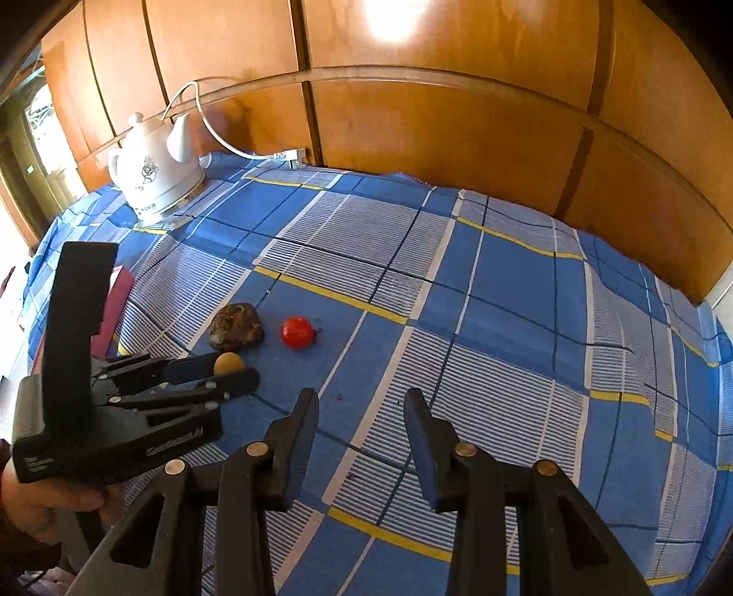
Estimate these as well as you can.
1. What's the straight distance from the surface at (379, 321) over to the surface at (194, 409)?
15.8 cm
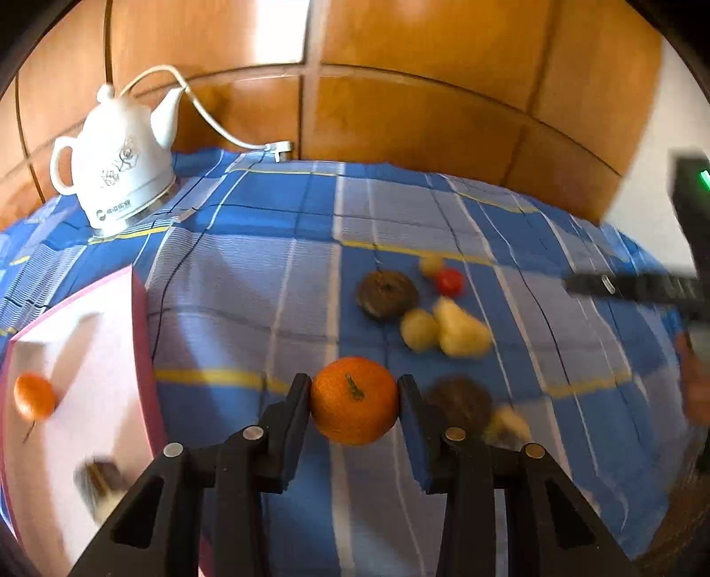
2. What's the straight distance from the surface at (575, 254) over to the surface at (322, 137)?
44.8 cm
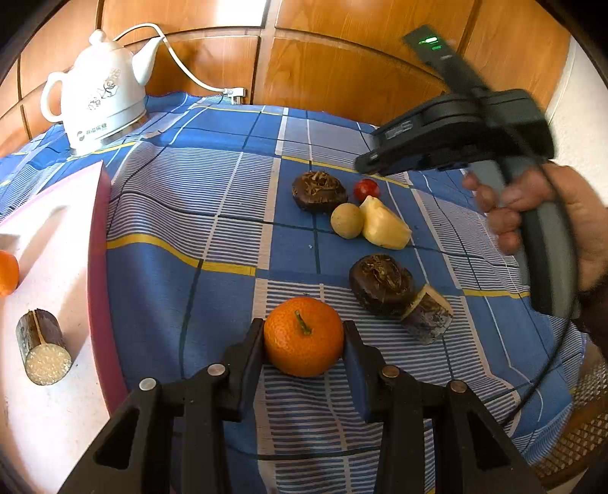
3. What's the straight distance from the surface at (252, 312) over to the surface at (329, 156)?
22.2 cm
